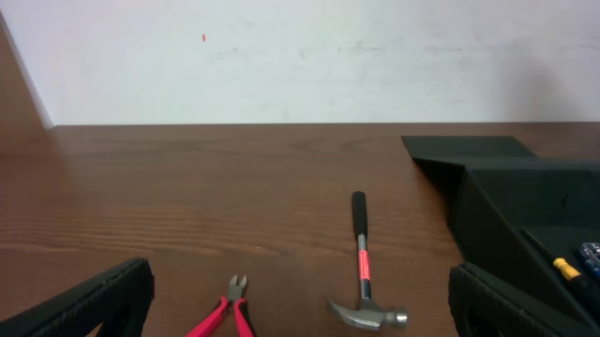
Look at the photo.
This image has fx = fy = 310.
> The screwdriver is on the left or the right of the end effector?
right
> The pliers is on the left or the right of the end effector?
left
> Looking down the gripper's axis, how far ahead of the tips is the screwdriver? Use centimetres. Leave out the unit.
11.7
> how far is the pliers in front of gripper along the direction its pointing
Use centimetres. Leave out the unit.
13.1
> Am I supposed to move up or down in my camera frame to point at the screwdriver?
down
